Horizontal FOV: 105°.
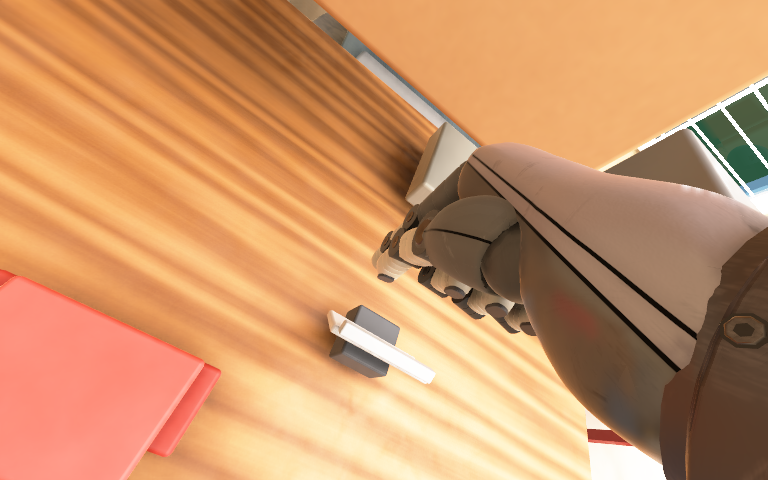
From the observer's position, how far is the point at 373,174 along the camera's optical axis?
0.489m

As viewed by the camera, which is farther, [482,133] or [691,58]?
[482,133]

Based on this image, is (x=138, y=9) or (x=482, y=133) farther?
(x=138, y=9)

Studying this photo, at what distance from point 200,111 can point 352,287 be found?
0.951 ft

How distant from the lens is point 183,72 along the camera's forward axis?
15.06 inches

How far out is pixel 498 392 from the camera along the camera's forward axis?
0.435 metres

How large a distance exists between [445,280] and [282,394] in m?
0.243

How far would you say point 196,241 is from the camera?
30.8cm

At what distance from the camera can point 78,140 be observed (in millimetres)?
290

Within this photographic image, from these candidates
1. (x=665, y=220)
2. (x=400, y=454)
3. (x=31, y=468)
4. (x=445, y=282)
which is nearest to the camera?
(x=665, y=220)

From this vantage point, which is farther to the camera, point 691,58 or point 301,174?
point 301,174

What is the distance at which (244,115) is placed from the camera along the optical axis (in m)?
0.404

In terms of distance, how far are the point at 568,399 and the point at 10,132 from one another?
2.566 feet

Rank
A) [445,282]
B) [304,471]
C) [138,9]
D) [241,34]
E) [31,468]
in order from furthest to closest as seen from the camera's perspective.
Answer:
[241,34], [138,9], [304,471], [31,468], [445,282]

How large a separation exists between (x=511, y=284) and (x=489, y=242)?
11 millimetres

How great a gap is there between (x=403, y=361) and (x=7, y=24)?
0.512 m

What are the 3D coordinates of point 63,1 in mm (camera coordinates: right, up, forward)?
(-363, 270, 339)

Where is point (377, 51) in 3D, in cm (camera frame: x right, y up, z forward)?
(-0.5, 14.6, 23.1)

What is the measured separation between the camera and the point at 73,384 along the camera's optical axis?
186 millimetres

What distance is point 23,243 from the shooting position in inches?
9.47

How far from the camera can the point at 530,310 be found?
0.212 feet

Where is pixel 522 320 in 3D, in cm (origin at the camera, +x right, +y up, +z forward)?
(5.8, -3.4, 12.6)

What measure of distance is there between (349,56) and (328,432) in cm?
63.0
